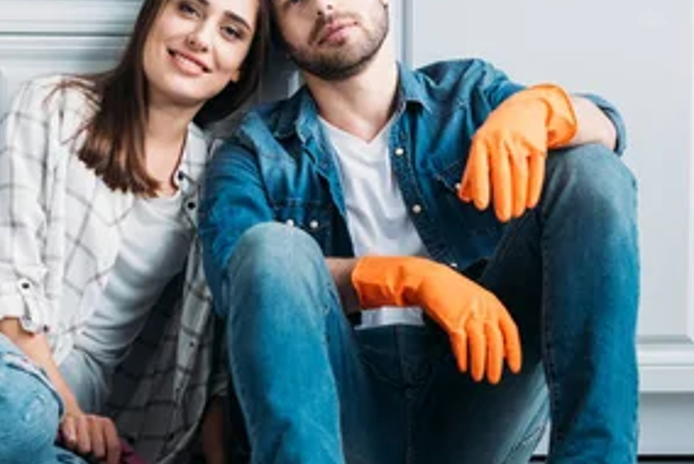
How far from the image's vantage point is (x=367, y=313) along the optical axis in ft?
7.36

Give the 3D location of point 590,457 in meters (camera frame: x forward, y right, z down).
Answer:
(1.90, 0.28, 0.26)

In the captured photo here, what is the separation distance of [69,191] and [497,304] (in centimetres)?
69

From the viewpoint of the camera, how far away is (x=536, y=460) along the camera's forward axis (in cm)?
279

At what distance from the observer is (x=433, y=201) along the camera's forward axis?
2259mm

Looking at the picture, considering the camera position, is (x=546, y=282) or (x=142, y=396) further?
(x=142, y=396)

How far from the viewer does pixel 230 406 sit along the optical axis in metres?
2.48

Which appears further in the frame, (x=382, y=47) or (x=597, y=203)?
(x=382, y=47)

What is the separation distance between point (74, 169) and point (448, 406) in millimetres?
640

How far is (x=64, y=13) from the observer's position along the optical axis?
2.58 m

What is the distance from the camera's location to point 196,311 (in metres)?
2.35

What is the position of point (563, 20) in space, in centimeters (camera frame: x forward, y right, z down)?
(265, 34, -34)

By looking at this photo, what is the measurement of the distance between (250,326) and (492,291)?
436mm

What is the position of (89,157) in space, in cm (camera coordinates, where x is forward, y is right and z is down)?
(234, -37, -11)

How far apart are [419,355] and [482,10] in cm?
74

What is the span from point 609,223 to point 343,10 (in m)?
0.56

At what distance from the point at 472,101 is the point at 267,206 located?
0.35 meters

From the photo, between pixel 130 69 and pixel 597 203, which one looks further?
pixel 130 69

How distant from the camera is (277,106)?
2346 millimetres

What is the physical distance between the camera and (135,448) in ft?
8.14

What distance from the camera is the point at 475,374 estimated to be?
1.96m
